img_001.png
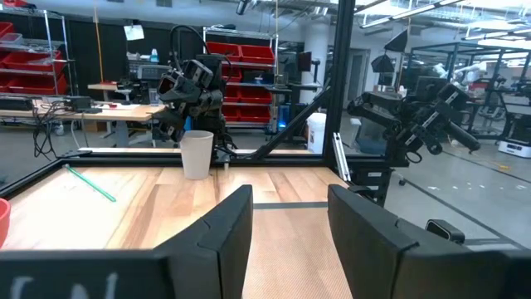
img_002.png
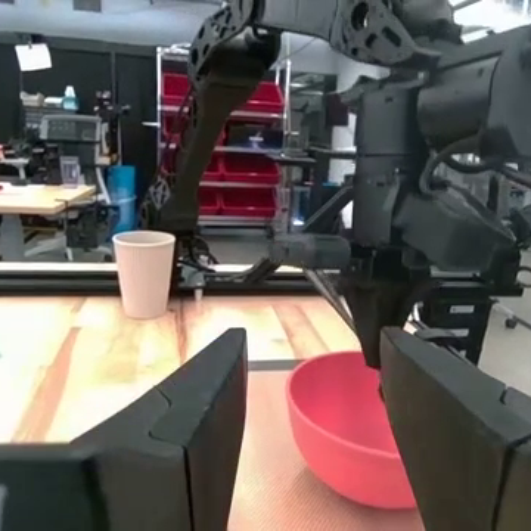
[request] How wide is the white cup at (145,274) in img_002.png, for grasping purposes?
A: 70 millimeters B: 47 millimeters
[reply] A: 70 millimeters
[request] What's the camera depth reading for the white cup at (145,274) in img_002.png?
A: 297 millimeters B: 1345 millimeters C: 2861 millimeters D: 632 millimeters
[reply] D: 632 millimeters
